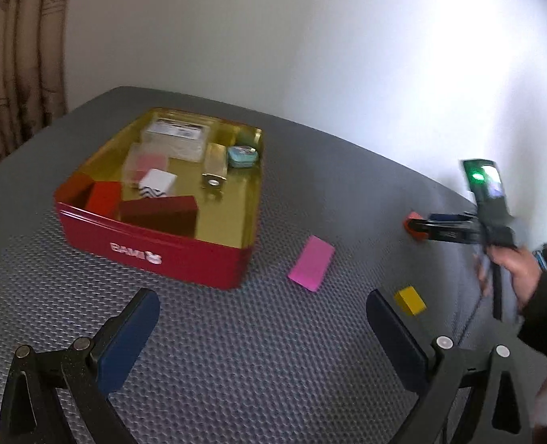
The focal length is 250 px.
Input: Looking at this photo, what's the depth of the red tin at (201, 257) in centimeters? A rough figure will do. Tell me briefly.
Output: I'd say 17cm.
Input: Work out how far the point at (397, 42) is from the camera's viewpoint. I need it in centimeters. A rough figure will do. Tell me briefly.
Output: About 36cm.
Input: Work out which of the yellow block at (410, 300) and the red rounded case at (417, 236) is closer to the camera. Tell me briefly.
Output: The yellow block, it seems.
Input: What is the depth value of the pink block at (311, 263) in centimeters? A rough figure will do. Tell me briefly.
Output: The depth is 23cm.
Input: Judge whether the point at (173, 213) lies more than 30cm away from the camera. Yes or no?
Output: no
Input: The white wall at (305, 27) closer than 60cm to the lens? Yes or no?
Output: yes
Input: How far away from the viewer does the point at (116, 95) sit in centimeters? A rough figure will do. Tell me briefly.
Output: The point at (116, 95) sits about 42cm away.
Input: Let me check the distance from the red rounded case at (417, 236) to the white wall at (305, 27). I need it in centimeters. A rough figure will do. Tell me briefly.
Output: About 45cm.
